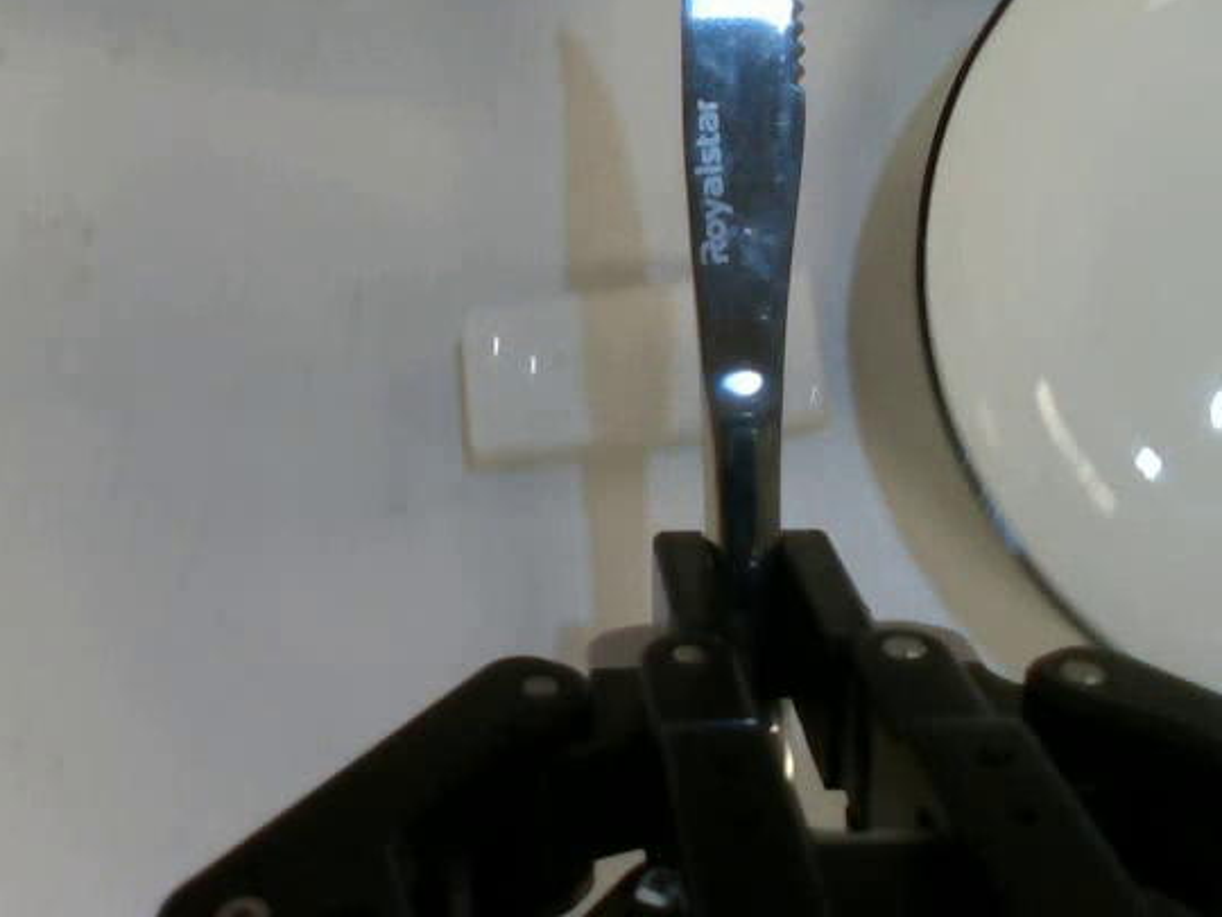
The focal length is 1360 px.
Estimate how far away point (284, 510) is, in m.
0.302
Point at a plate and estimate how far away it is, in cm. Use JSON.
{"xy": [1073, 191], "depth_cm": 27.9}
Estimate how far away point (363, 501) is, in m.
0.300
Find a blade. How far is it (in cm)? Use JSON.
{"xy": [741, 10], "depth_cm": 16.6}
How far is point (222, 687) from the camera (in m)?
0.297
